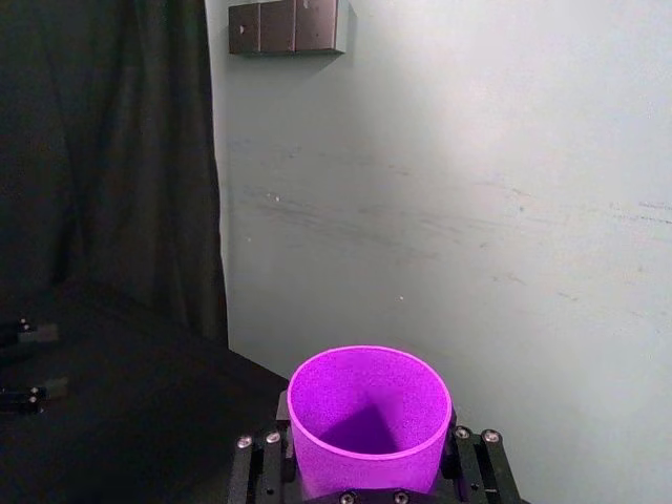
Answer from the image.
Find the dark curtain and give the pixel. Answer in JSON.
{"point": [104, 156]}
From the point at 311,110, how far is the point at 62,250? Give it in mm. Answer in JSON.
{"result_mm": 577}
What depth would a depth sensor at the camera report for the point at 322,54? Give it in mm. Answer in JSON.
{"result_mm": 769}
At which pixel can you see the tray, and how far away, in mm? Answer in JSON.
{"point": null, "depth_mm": null}
